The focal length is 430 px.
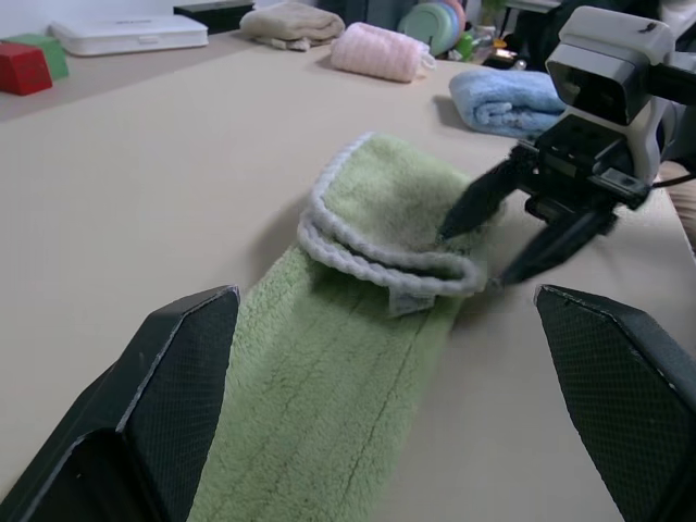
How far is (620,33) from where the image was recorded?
0.600ft

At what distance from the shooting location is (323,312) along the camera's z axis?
219 mm

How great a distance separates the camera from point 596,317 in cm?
7.8

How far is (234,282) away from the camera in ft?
0.771

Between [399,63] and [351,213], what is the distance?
1.472 feet

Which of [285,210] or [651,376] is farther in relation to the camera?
[285,210]

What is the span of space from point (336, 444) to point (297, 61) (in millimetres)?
622

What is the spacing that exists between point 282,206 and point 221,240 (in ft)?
0.195

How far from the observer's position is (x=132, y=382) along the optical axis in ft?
0.199

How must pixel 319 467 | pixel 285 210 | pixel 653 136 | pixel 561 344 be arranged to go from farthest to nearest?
pixel 285 210, pixel 653 136, pixel 319 467, pixel 561 344

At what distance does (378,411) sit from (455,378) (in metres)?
0.043

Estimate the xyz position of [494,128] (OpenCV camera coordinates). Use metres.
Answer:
(0.167, -0.156, 0.489)

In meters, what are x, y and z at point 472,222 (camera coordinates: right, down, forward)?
(0.068, -0.024, 0.237)

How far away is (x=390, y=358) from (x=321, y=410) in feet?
0.146

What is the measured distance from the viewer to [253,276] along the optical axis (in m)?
0.240

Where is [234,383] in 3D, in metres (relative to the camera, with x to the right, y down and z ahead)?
(-0.048, 0.050, 0.179)

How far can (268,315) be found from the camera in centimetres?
21.1

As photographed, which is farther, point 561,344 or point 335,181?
point 335,181

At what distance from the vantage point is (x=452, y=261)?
225mm

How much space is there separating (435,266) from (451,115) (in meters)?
0.361

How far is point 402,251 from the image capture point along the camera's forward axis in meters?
0.233

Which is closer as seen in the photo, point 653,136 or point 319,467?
point 319,467

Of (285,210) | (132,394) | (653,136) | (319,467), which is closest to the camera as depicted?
(132,394)
